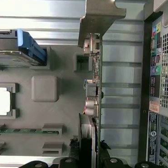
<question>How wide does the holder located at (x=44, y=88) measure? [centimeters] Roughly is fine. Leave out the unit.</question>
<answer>3</answer>
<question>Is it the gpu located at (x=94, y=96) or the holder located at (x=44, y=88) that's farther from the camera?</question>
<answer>holder</answer>
